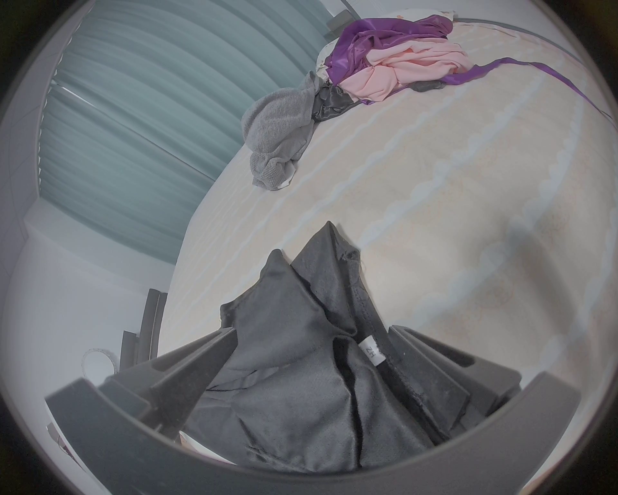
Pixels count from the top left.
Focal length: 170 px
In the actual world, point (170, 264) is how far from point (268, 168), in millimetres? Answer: about 2706 millimetres
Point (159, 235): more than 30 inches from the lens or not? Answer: yep
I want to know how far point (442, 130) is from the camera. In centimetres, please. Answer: about 12.3 centimetres
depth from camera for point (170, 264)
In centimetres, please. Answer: about 204.6 centimetres
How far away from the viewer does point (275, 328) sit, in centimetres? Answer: about 16.6 centimetres
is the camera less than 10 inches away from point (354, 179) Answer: yep
